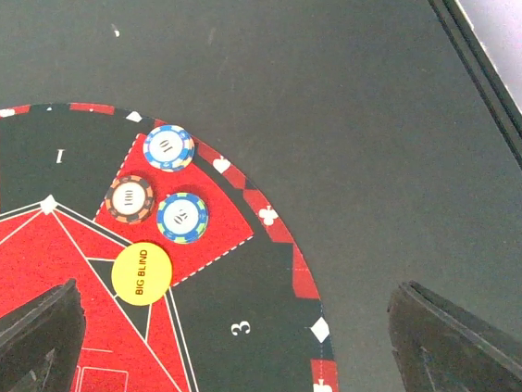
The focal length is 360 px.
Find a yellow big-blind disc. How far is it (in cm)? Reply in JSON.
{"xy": [142, 271], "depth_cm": 28.7}
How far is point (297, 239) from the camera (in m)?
0.291
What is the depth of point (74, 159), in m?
0.326
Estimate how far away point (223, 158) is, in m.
0.316
